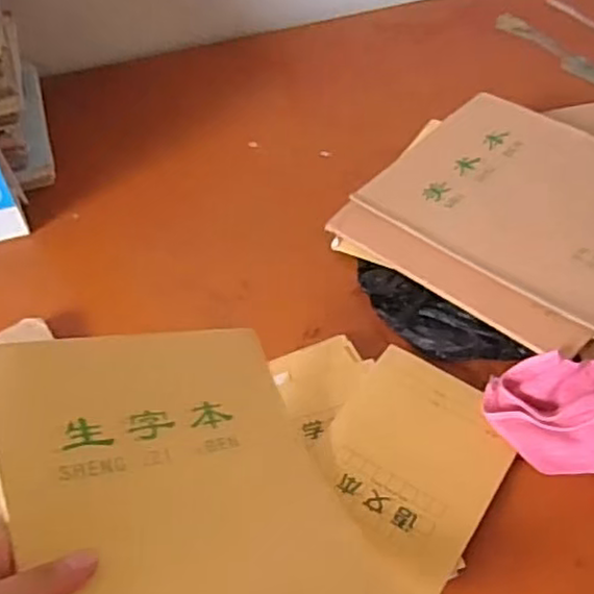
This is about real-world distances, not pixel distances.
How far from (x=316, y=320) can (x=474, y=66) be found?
390 mm

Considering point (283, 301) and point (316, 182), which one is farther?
point (316, 182)

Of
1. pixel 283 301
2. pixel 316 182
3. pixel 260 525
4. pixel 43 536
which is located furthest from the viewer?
pixel 316 182

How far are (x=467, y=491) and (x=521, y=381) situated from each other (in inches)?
3.68

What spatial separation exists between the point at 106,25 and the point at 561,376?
64.8cm

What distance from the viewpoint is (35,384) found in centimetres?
41.6

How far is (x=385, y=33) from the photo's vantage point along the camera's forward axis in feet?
2.795

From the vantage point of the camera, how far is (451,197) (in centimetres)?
60.0

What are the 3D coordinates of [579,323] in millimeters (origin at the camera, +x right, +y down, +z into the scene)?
(205, 19, 484)

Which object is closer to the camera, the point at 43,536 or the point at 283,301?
the point at 43,536

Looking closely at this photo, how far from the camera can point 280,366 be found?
0.538 m

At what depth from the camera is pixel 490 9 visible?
873 mm

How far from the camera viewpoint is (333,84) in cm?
79.1

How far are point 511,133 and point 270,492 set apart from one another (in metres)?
0.396

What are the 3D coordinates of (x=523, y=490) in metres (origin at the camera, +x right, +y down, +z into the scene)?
(0.156, 0.133, 0.453)

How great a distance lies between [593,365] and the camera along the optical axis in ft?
1.535

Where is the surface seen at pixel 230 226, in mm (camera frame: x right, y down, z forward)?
(-58, -62, 662)

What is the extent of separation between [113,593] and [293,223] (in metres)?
0.380

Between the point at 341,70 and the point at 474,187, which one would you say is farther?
the point at 341,70

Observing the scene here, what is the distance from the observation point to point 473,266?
552 mm

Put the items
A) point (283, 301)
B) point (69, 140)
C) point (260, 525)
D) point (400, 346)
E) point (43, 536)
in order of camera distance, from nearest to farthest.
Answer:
point (43, 536) < point (260, 525) < point (400, 346) < point (283, 301) < point (69, 140)

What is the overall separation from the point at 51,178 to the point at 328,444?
41.7cm

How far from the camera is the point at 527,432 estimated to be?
1.522ft
